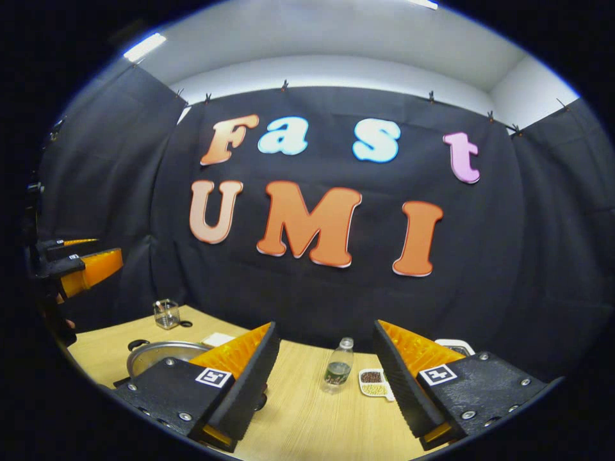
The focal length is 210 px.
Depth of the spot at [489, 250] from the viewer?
It's 59.4cm away.
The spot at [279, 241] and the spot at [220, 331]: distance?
Around 46.9cm, point to point.
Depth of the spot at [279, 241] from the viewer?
It's roughly 79.9cm from the lens.
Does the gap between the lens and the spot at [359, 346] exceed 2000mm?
No.
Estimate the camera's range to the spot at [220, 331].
Close to 64.1cm.
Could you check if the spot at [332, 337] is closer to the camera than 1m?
Yes.
